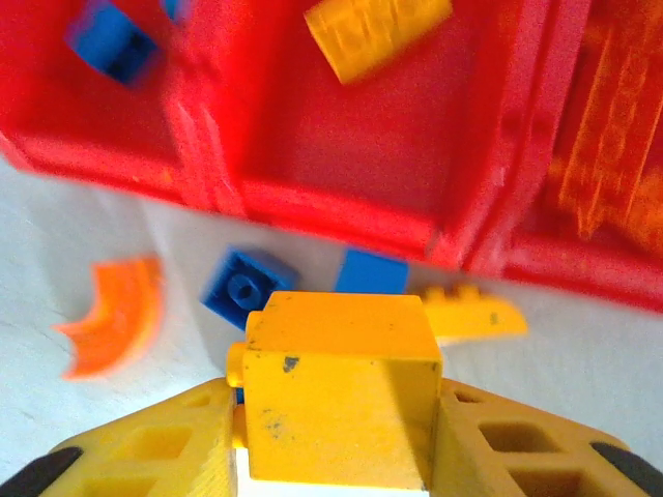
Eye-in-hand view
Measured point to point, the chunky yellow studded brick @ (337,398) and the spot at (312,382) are 6 mm apart.
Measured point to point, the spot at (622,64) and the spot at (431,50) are 87 mm apart.
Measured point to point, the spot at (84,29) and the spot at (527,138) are 219 mm apart.
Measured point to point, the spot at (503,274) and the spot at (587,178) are 61 mm apart.
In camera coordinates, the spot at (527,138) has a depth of 138 mm.
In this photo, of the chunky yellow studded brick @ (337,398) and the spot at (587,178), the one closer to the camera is the chunky yellow studded brick @ (337,398).
